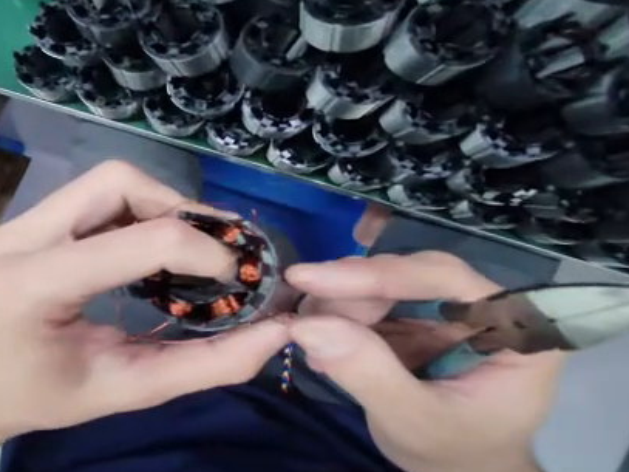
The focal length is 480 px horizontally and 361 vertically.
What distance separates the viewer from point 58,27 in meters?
0.28

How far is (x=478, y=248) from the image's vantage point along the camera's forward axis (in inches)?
20.43

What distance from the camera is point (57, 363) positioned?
138mm

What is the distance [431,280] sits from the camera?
16.0 cm

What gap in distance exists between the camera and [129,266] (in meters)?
0.13

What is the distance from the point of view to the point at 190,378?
15.3 centimetres

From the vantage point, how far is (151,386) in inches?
5.97

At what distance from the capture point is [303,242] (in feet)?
4.07

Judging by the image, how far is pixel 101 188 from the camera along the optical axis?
0.15m
